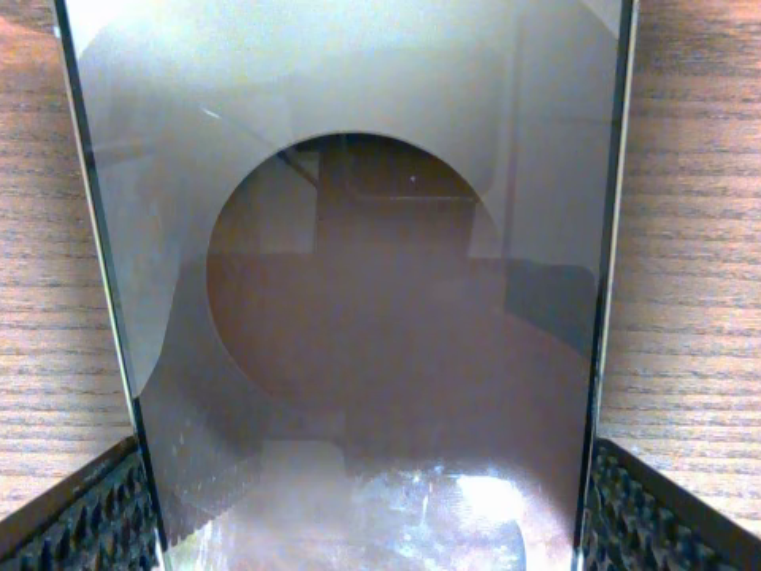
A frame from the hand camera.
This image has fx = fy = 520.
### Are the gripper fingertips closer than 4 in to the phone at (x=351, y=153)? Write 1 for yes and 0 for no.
1

